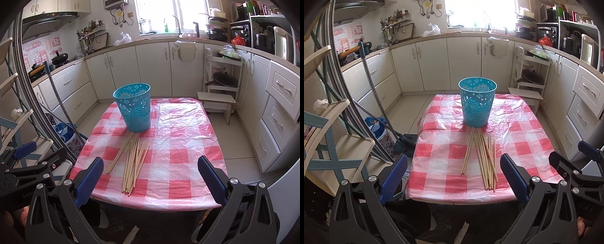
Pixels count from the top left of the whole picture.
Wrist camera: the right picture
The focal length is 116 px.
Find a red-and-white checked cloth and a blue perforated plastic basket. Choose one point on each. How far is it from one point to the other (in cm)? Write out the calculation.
Red-and-white checked cloth: at (525, 142), depth: about 35.8 cm
Blue perforated plastic basket: at (477, 102), depth: about 35.5 cm
Gap across the image: about 23.2 cm
Depth gap = 35.8 - 35.5 = 0.3 cm
Distance = sqrt(gap across the image^2 + depth gap^2) = sqrt(23.2^2 + 0.3^2) = 23.2 cm
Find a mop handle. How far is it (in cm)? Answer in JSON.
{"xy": [373, 88], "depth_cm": 44.7}
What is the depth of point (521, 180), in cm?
6.7
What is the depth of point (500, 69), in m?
1.15
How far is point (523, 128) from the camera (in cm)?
40.9
